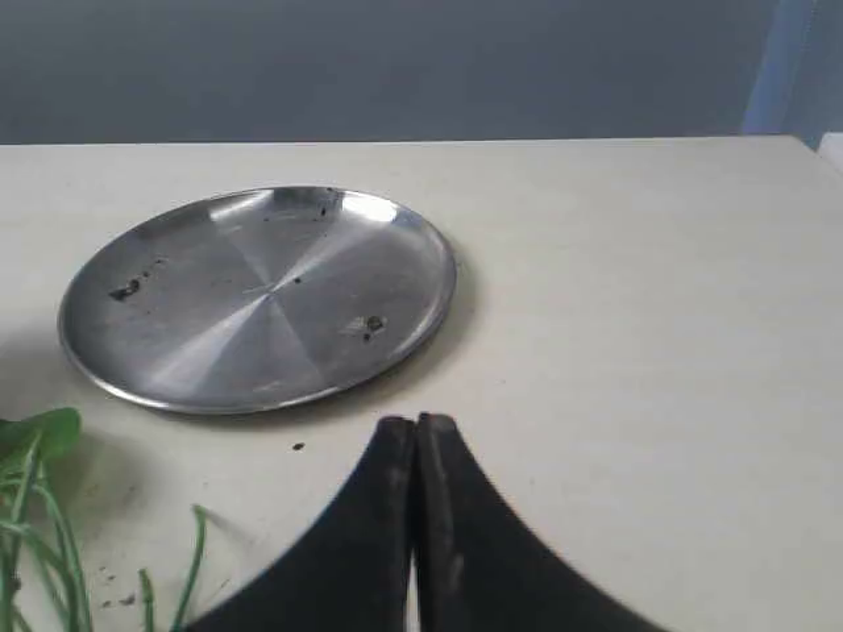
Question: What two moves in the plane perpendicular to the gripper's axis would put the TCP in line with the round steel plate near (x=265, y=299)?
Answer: The gripper should go 10.3 cm to the left and 9.1 cm down.

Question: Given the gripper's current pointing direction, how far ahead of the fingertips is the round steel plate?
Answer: 31.8 cm ahead.

